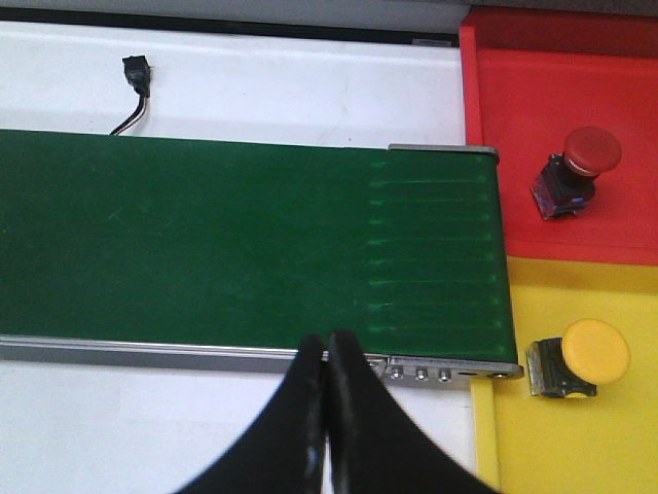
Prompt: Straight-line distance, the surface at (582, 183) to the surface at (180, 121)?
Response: 337mm

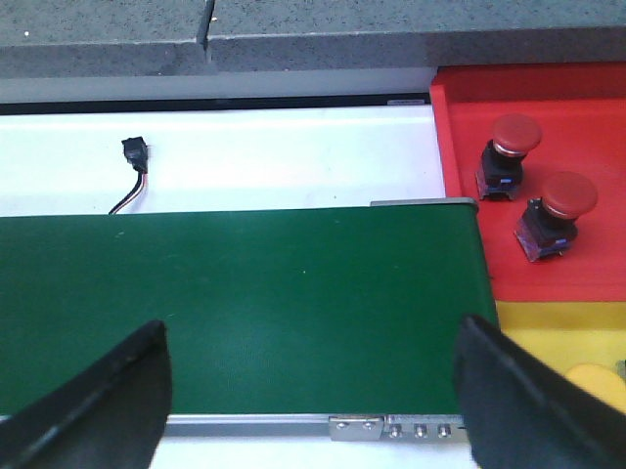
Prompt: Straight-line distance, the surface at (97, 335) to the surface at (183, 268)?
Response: 69mm

